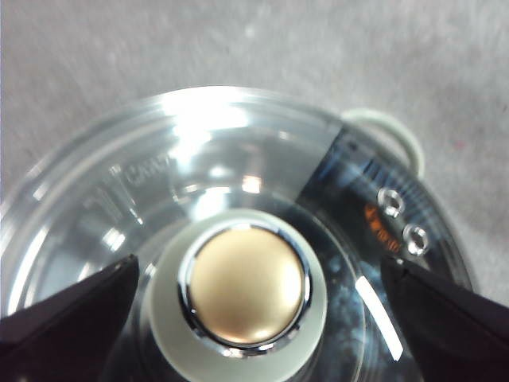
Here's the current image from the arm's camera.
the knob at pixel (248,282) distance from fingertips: 0.01 m.
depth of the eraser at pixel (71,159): Eraser not found.
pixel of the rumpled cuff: No rumpled cuff in view.
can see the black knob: No.
